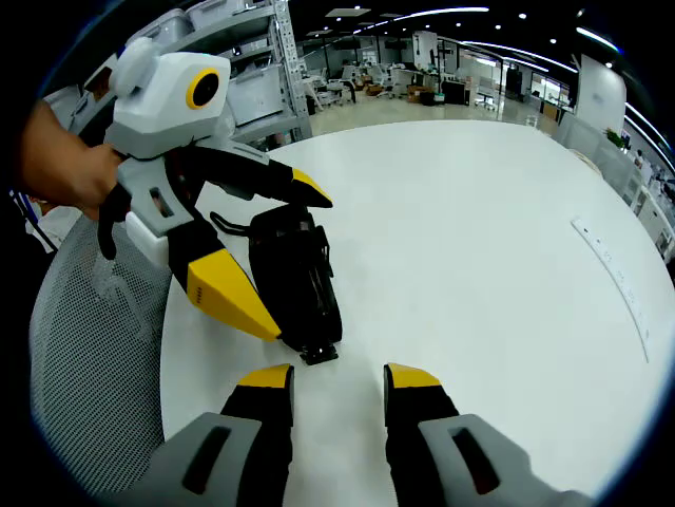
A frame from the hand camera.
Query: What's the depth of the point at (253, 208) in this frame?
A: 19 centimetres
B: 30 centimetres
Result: B
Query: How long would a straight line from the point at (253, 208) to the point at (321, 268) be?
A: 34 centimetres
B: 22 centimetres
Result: B
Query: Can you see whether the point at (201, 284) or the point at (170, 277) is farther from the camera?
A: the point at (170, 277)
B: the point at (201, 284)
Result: A
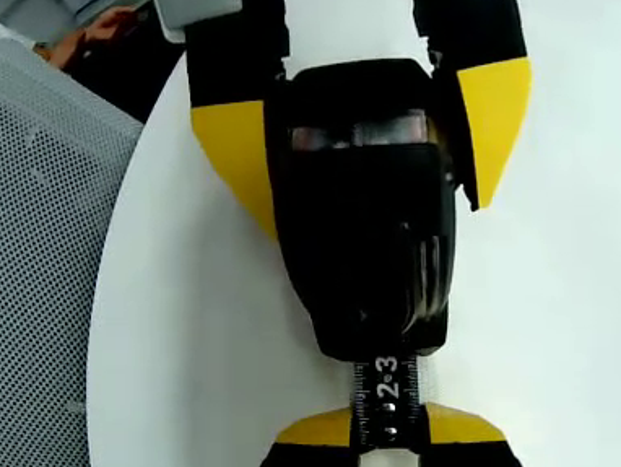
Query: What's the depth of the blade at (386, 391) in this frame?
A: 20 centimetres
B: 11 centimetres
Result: B
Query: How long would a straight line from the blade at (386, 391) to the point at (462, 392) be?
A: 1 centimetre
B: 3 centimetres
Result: B
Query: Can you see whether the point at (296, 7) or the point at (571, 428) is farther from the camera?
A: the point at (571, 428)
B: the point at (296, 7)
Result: B
